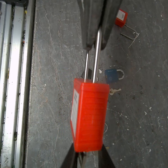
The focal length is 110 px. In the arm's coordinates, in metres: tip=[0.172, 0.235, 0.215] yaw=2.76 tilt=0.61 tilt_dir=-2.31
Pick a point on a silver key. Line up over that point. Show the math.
Silver key: at (82, 161)
Where the gripper would land: (69, 114)
Offset right in the image ~ -0.008 m, after correcting for the viewing angle (in raw pixels, the point is right of the landing spot)
Offset up in the image ~ 0.002 m
Image right, in the arm's axes = (cos(yaw), sin(yaw)) = (cos(2.76), sin(2.76)) = (-0.928, 0.372)
Image up, in the arm's axes = (-sin(yaw), cos(yaw)) = (-0.372, -0.928)
Move = offset right * image right + offset up * image up = -0.008 * (-0.928, 0.372) + 0.002 * (-0.372, -0.928) = (0.007, -0.005) m
Goal = tip + move = (0.172, 0.235) + (0.007, -0.005) = (0.179, 0.230) m
Distance to move = sqrt(0.007**2 + (-0.005)**2) = 0.009 m
Lined up to begin with (within 0.02 m)? 0.009 < 0.02, so yes
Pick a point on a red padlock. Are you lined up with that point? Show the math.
Red padlock: at (89, 117)
Where the gripper would land: (69, 114)
Offset right in the image ~ -0.004 m
Offset up in the image ~ 0.030 m, after correcting for the viewing angle (in raw pixels, the point is below the landing spot)
Image right, in the arm's axes = (cos(yaw), sin(yaw)) = (cos(2.76), sin(2.76)) = (-0.928, 0.372)
Image up, in the arm's axes = (-sin(yaw), cos(yaw)) = (-0.372, -0.928)
Move = offset right * image right + offset up * image up = -0.004 * (-0.928, 0.372) + 0.030 * (-0.372, -0.928) = (-0.007, -0.029) m
Goal = tip + move = (0.172, 0.235) + (-0.007, -0.029) = (0.165, 0.206) m
Distance to move = sqrt((-0.007)**2 + (-0.029)**2) = 0.030 m
Lined up (within 0.02 m)? 0.030 >= 0.02, so no
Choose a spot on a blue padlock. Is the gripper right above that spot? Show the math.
Blue padlock: at (111, 75)
Where the gripper would land: (69, 114)
Offset right in the image ~ 0.124 m
Offset up in the image ~ 0.106 m
Image right, in the arm's axes = (cos(yaw), sin(yaw)) = (cos(2.76), sin(2.76)) = (-0.928, 0.372)
Image up, in the arm's axes = (-sin(yaw), cos(yaw)) = (-0.372, -0.928)
Move = offset right * image right + offset up * image up = 0.124 * (-0.928, 0.372) + 0.106 * (-0.372, -0.928) = (-0.155, -0.052) m
Goal = tip + move = (0.172, 0.235) + (-0.155, -0.052) = (0.017, 0.183) m
Distance to move = sqrt((-0.155)**2 + (-0.052)**2) = 0.163 m
Lined up (within 0.02 m)? 0.163 >= 0.02, so no
